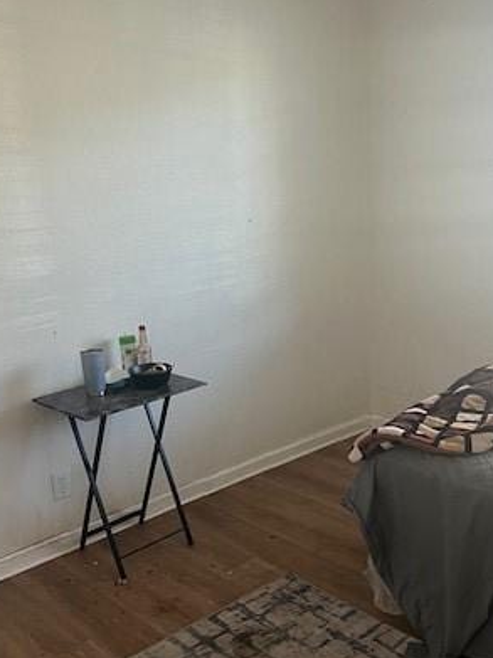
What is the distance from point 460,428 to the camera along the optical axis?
253 centimetres

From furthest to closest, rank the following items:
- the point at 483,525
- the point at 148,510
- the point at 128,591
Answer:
the point at 148,510 → the point at 128,591 → the point at 483,525

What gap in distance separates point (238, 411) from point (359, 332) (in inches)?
35.6

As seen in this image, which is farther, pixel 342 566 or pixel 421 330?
pixel 421 330

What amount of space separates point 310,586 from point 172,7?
232 cm

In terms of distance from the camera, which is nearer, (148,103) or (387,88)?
(148,103)

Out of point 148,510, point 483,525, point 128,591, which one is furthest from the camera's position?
point 148,510

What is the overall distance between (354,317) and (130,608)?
203 centimetres

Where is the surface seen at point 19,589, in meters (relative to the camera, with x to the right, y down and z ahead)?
(-0.84, 0.96, 2.91)

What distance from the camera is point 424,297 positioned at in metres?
3.98

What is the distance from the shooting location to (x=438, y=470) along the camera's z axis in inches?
93.8

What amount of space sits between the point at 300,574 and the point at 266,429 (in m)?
1.05

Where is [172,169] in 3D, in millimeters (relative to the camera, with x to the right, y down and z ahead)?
(-307, -664, 3296)

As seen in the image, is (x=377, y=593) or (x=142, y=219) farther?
(x=142, y=219)

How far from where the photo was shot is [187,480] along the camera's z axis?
141 inches

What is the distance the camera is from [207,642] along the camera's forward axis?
253 centimetres

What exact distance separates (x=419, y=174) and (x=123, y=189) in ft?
5.12

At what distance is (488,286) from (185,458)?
1633mm

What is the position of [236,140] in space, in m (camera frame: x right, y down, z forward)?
(-0.04, -0.83, 3.51)

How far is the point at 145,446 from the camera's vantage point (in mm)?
3404

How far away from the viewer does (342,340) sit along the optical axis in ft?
13.6

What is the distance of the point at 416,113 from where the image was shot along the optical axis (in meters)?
3.86

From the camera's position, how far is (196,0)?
10.7ft
